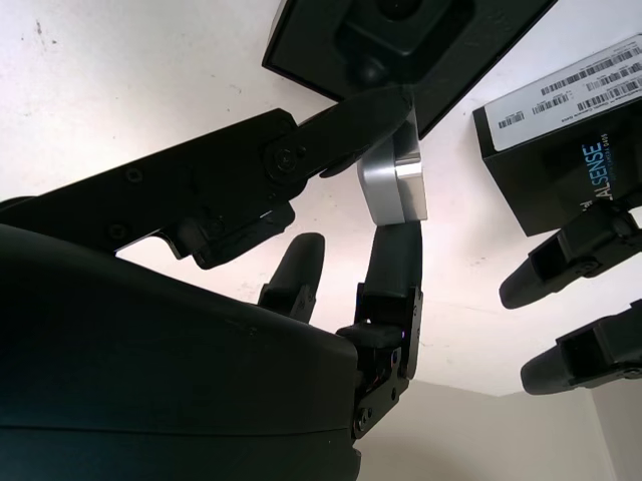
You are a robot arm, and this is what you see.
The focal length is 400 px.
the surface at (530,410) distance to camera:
1.297m.
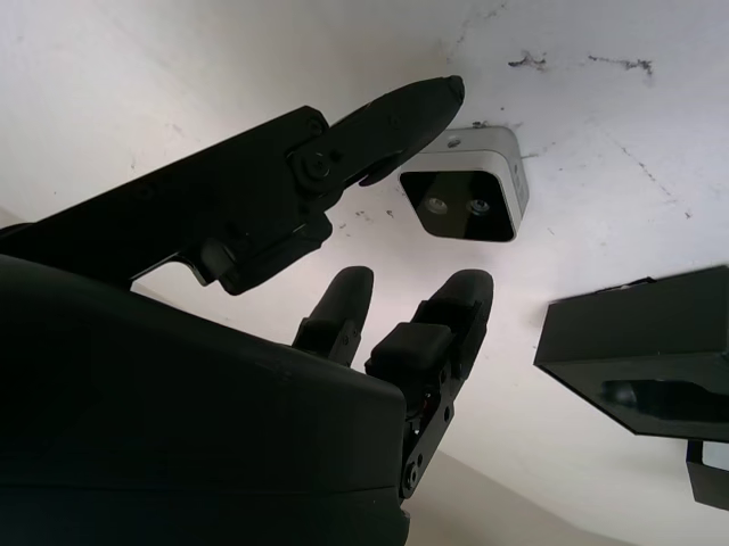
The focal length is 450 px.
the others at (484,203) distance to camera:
0.165m.
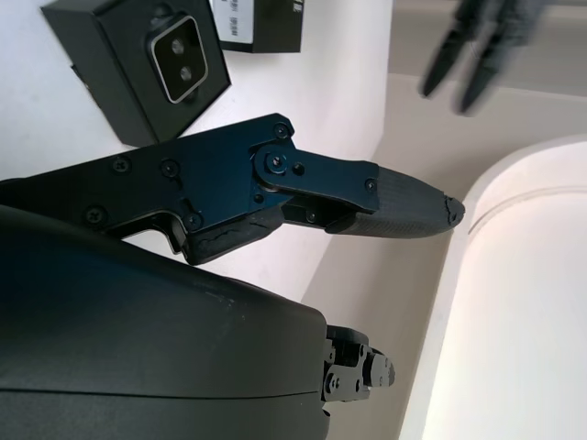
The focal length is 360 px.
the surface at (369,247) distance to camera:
1.269m.
